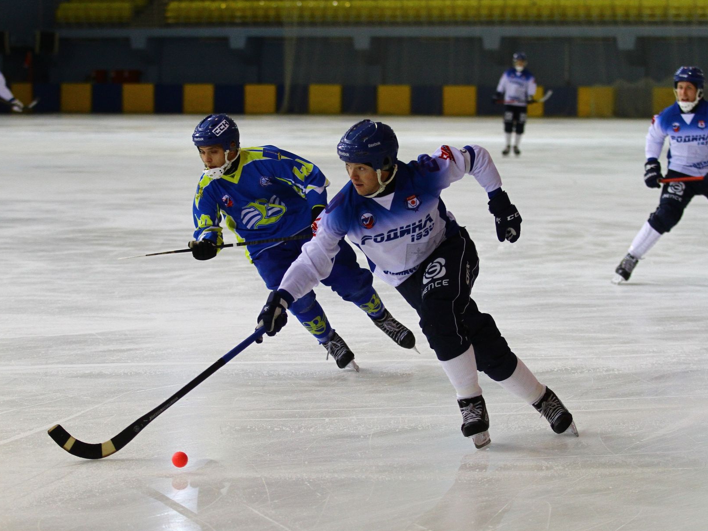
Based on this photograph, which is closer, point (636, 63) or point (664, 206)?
point (664, 206)

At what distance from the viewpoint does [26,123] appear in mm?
44982

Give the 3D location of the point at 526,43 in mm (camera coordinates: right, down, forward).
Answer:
(4725, -6087, 53925)

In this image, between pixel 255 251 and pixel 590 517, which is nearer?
pixel 590 517

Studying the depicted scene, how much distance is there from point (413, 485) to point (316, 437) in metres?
0.92

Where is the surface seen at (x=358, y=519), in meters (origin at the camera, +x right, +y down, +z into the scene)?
(0.01, 0.69, 5.37)

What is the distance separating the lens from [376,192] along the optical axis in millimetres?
6398

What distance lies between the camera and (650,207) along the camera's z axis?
61.3ft

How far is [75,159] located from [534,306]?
685 inches

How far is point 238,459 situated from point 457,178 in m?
1.23

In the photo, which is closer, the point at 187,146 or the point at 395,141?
the point at 395,141

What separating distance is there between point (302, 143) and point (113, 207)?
46.4 ft

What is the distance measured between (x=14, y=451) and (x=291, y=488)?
1.11m

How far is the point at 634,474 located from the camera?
6.02 meters

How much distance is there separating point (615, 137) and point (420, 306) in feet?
100

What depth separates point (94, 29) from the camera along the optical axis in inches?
2270

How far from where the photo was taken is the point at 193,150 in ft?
102

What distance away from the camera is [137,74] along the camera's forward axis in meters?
57.6

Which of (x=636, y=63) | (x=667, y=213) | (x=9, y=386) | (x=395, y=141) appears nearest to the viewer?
(x=395, y=141)

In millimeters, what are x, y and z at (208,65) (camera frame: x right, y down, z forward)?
(-4330, -5953, 58630)

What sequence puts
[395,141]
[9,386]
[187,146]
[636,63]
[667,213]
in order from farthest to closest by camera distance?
[636,63], [187,146], [667,213], [9,386], [395,141]

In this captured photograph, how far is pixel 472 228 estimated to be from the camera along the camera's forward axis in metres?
16.1

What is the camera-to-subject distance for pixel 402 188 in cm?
644
